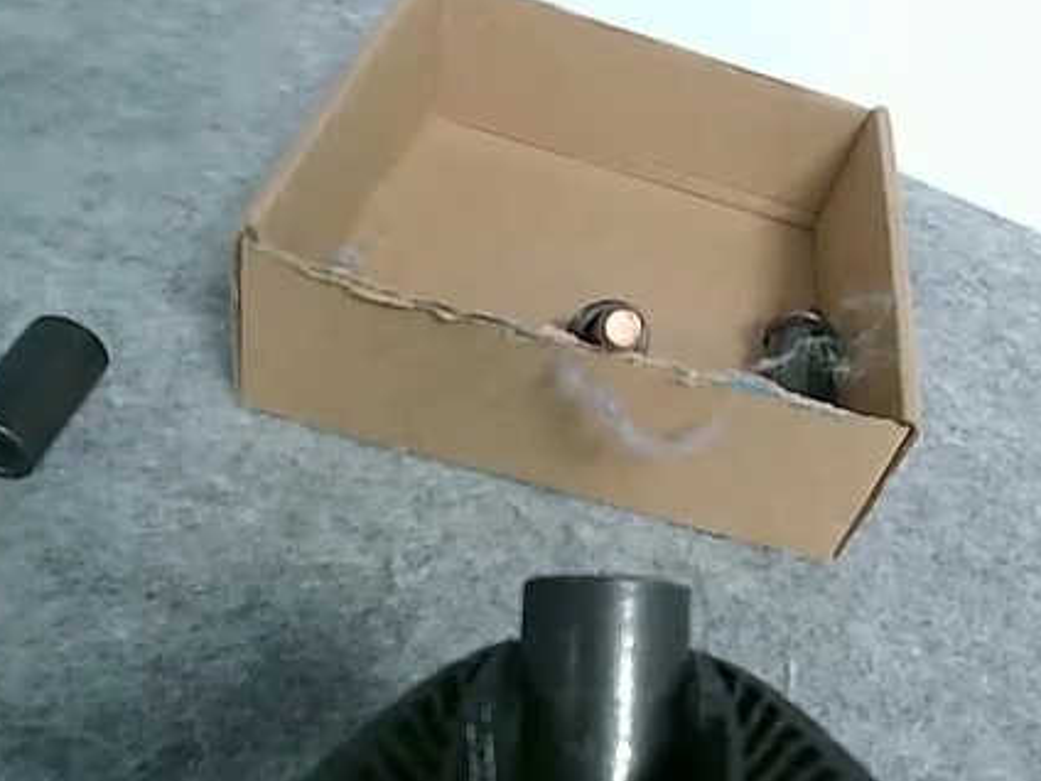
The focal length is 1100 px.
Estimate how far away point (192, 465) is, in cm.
24.4
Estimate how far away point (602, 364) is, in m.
0.235
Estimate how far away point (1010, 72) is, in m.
0.409
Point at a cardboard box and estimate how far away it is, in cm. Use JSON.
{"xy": [516, 160], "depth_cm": 36.2}
